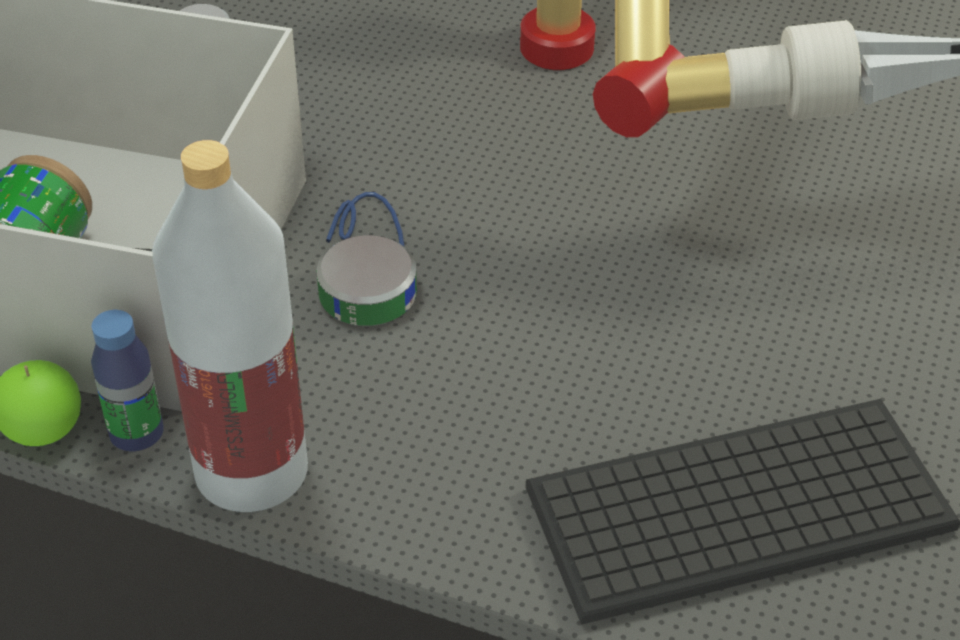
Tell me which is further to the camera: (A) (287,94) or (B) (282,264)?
(A) (287,94)

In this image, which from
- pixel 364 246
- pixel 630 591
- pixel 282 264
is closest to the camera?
pixel 282 264

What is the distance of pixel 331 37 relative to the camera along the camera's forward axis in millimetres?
1610

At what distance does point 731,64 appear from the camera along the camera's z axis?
1262 mm

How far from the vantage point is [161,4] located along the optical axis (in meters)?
1.650

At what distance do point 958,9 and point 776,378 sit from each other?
609 mm

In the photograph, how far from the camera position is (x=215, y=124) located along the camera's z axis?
1.417m

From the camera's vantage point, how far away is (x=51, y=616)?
2204 millimetres

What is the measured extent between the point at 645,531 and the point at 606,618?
75 millimetres

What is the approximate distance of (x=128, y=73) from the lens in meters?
1.400

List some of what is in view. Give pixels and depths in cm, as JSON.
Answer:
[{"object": "keyboard", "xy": [736, 509], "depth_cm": 115.5}, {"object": "can", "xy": [367, 280], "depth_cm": 129.8}]

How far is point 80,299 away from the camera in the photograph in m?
1.173

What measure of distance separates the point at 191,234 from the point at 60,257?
197 mm

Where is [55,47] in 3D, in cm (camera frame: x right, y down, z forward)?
(-38.7, -24.8, 140.0)

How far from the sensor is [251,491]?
1151mm

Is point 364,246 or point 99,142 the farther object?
point 99,142

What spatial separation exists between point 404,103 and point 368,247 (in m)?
0.255

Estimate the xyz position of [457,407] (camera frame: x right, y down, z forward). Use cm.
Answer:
(-1.8, 7.1, 124.5)
